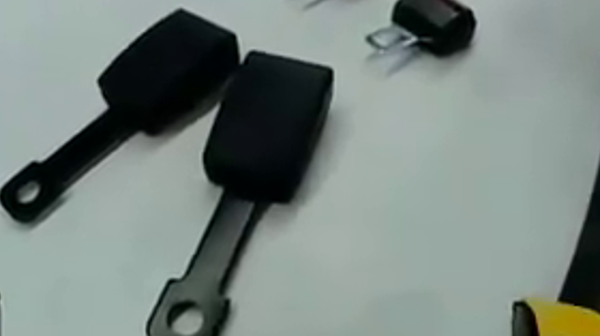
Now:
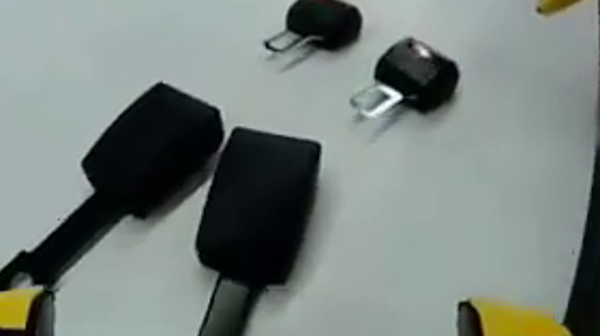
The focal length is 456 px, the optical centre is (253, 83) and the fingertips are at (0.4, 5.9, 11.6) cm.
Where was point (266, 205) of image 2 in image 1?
[276, 121]
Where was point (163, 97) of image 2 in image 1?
[182, 22]
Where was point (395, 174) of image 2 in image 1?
[407, 109]
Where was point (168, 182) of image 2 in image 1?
[180, 104]
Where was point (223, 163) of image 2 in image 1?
[237, 82]
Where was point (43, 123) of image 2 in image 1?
[64, 49]
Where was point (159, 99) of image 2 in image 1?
[178, 24]
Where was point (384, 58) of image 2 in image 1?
[402, 1]
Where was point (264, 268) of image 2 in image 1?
[270, 187]
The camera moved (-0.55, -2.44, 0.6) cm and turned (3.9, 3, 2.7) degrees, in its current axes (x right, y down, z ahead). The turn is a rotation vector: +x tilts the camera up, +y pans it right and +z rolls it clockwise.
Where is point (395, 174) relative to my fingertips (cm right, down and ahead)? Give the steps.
Same point in image 1: (407, 109)
Lens distortion: too large to triangulate
Depth: about 25.4 cm
Right of the camera: about 8.3 cm
Down from the camera: about 5.3 cm
Offset = (right, down, depth) - fingertips = (8.3, 5.3, 25.4) - (0.4, 5.9, 11.6) = (7.9, -0.6, 13.8) cm
Between the fingers? no
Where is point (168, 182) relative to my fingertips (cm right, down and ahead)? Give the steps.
Same point in image 1: (180, 104)
Lens distortion: too large to triangulate
Depth: about 23.8 cm
Right of the camera: about -4.6 cm
Down from the camera: about 5.3 cm
Offset = (right, down, depth) - fingertips = (-4.6, 5.3, 23.8) - (0.4, 5.9, 11.6) = (-5.0, -0.6, 12.2) cm
Between the fingers? no
